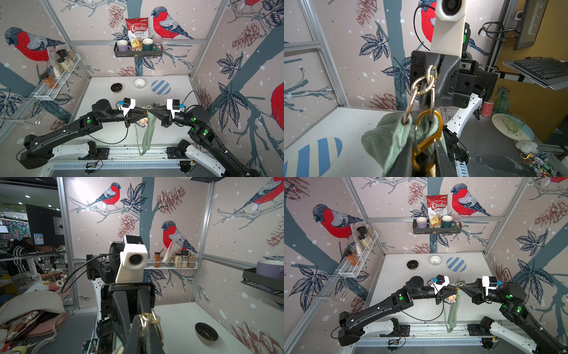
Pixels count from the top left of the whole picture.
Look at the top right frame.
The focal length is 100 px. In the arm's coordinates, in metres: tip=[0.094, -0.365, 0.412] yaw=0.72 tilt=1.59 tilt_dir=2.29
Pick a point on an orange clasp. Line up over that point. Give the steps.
Orange clasp: pixel (439, 127)
Going straight down, the gripper lands at: (424, 142)
Error right in the image ≈ 0.010 m
Error up in the image ≈ -0.006 m (measured parallel to the ground, though from here the point appears above the landing spot)
Image right, in the arm's axes = (cos(yaw), sin(yaw)) = (cos(0.72), sin(0.72)) = (0.752, 0.659)
Image up, in the arm's axes = (-sin(yaw), cos(yaw)) = (-0.659, 0.752)
Move = error right * image right + error up * image up = 0.010 * (0.752, 0.659) + (-0.006) * (-0.659, 0.752) = (0.011, 0.002) m
New position = tip + move = (0.094, -0.365) + (0.011, 0.002) = (0.105, -0.363) m
Length of the move = sqrt(0.011^2 + 0.002^2) = 0.011 m
Lined up to begin with (within 0.02 m)? 0.011 < 0.02, so yes
